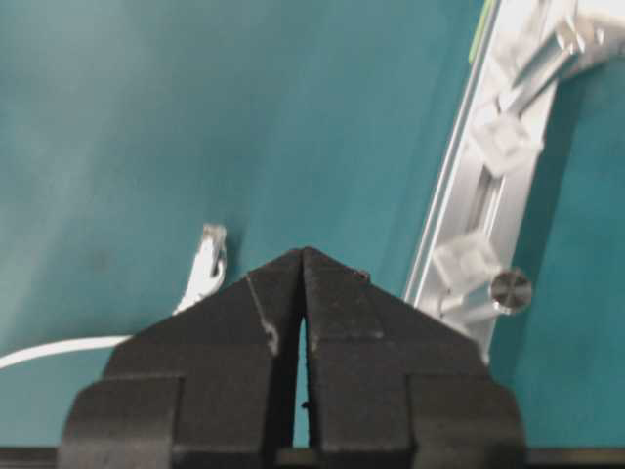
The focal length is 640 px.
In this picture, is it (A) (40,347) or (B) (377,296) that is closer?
(B) (377,296)

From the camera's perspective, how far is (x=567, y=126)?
0.274 m

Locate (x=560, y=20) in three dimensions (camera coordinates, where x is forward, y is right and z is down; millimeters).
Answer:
(254, 101, -89)

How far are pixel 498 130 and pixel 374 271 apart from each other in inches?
2.85

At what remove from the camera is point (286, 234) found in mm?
260

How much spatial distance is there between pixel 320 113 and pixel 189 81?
58 mm

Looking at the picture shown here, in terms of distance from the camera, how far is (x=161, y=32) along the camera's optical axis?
0.280 metres

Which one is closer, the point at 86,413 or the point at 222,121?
the point at 86,413

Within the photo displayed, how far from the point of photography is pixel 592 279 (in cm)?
25.7

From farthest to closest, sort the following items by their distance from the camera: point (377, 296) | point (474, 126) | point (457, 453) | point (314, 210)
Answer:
point (314, 210)
point (474, 126)
point (377, 296)
point (457, 453)

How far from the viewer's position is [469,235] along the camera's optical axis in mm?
230

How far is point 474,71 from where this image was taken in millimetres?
263

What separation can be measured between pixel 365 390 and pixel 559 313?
200 millimetres

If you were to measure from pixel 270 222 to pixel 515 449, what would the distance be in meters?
0.198

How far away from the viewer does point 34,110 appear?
0.268 metres

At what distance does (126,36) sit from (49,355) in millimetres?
140

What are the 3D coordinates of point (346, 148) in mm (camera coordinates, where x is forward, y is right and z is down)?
(271, 16, -41)

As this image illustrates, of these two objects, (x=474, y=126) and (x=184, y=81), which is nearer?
(x=474, y=126)

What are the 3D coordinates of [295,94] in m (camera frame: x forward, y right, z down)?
(0.276, -0.006, -0.065)

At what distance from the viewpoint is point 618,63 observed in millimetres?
282

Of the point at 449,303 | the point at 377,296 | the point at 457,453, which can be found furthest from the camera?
the point at 449,303

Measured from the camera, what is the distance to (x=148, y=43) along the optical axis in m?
0.278
